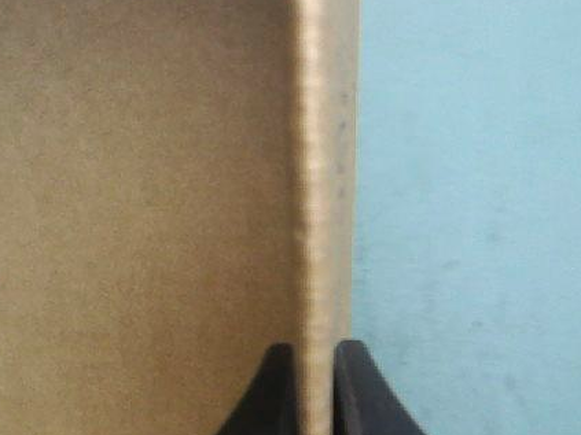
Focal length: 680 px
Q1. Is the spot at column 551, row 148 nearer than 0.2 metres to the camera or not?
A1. No

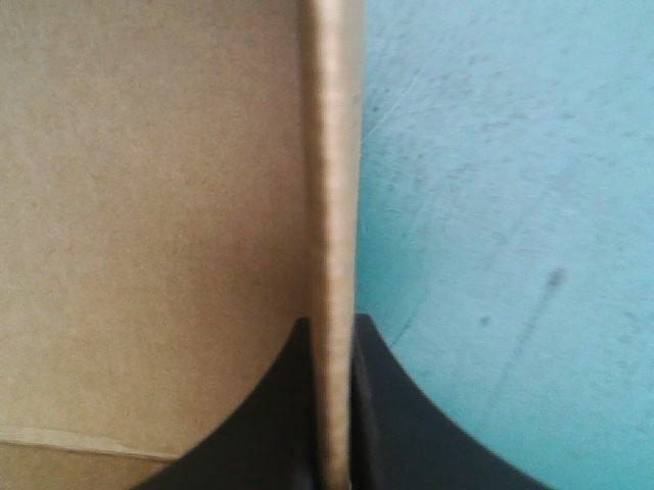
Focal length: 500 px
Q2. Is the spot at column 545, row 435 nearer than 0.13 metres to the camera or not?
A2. No

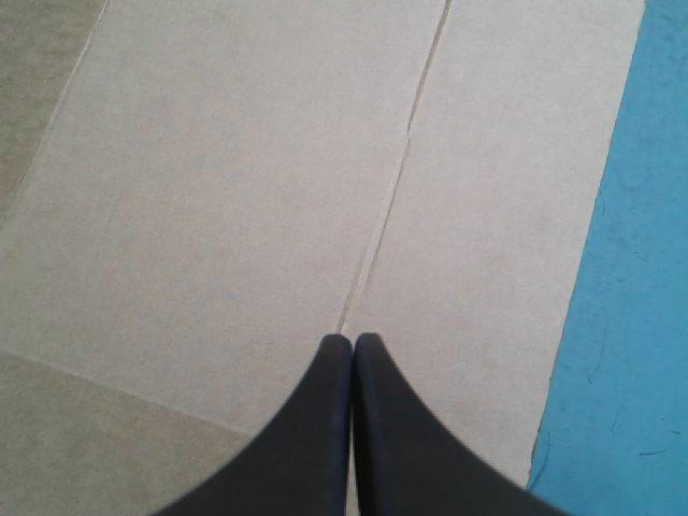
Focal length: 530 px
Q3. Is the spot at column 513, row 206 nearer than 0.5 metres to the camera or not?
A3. Yes

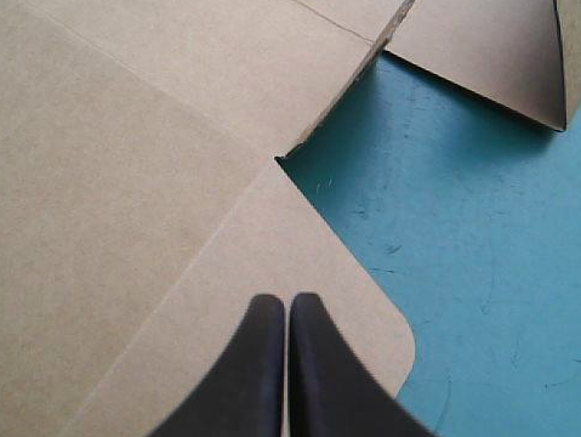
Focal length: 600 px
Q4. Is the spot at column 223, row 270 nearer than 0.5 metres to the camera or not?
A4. Yes

